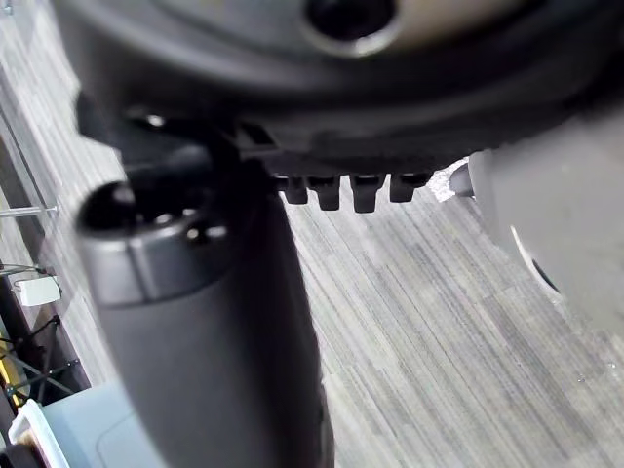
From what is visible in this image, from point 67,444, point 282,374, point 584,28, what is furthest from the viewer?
point 67,444

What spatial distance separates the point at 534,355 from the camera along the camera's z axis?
65.0 cm

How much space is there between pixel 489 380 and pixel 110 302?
861 millimetres

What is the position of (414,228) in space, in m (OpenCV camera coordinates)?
(0.229, -0.025, 0.702)

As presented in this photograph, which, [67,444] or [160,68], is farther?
[67,444]

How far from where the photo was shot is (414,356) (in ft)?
2.580

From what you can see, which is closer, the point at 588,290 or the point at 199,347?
the point at 199,347

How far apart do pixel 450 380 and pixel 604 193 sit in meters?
0.830

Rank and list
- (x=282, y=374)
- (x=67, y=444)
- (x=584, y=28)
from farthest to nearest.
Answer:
1. (x=67, y=444)
2. (x=282, y=374)
3. (x=584, y=28)

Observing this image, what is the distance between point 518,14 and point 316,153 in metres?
0.037

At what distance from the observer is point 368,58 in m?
0.041

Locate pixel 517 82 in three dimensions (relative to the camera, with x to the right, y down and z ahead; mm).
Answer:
(29, -23, 44)

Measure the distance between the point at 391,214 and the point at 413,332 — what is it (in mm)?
316

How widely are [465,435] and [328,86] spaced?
0.978 m

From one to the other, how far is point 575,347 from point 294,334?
791mm

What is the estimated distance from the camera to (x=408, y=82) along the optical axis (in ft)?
0.142

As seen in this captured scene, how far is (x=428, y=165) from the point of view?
7.8cm

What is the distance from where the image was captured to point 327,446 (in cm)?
9.3

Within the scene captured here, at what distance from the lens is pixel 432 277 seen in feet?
2.337

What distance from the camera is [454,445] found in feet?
2.600

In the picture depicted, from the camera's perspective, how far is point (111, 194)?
0.167ft

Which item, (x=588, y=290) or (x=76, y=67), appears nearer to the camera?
(x=76, y=67)

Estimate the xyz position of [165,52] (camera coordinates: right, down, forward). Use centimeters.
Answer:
(-2.1, -2.6, 4.1)
